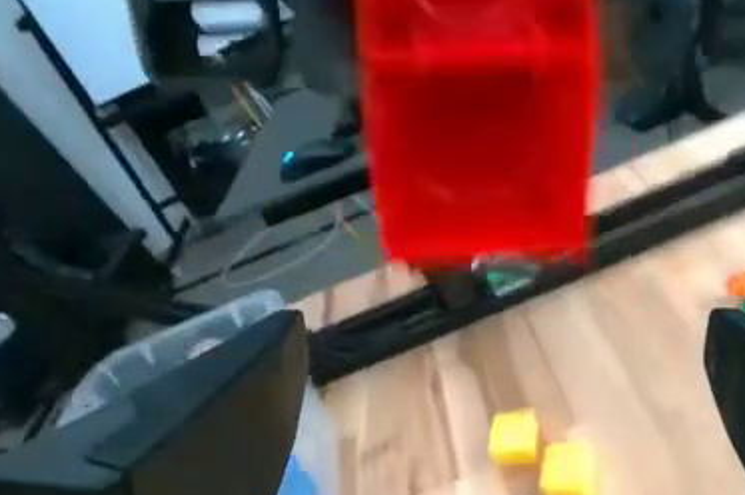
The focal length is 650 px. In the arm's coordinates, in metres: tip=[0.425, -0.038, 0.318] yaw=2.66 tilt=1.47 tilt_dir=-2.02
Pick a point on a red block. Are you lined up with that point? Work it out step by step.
Red block: at (476, 64)
Where the gripper would land if lowered vertically: (514, 334)
Error right in the image ≈ 0.009 m, ignoring height (the point only appears left of the landing spot because of the viewpoint)
Error up in the image ≈ 0.002 m
Image right, in the arm's axes = (cos(yaw), sin(yaw)) = (cos(2.66), sin(2.66)) = (-0.886, 0.463)
Image up, in the arm's axes = (-sin(yaw), cos(yaw)) = (-0.463, -0.886)
Move = error right × image right + error up × image up = 0.009 × (-0.886, 0.463) + 0.002 × (-0.463, -0.886) = (-0.009, 0.002) m
Goal = tip + move = (0.425, -0.038) + (-0.009, 0.002) = (0.416, -0.036) m
Length of the move = √((-0.009)² + 0.002²) = 0.009 m
Lined up (within 0.02 m)? 0.009 < 0.02, so yes
